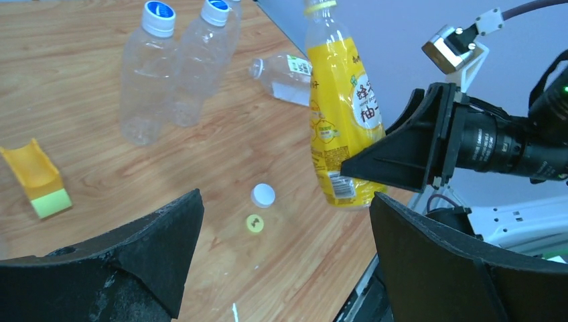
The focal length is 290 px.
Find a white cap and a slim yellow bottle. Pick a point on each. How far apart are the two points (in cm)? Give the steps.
White cap: at (263, 194), depth: about 47.8 cm
Slim yellow bottle: at (338, 114), depth: about 27.6 cm
Gap across the image: about 13.3 cm
Depth gap = 47.8 - 27.6 = 20.2 cm
Distance = sqrt(gap across the image^2 + depth gap^2) = sqrt(13.3^2 + 20.2^2) = 24.2 cm
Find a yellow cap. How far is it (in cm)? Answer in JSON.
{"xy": [254, 223], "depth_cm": 45.1}
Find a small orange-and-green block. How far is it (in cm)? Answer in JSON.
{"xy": [39, 180], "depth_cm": 30.3}
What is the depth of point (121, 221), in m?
0.370
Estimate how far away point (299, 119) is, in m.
0.632
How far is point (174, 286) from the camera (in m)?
0.112
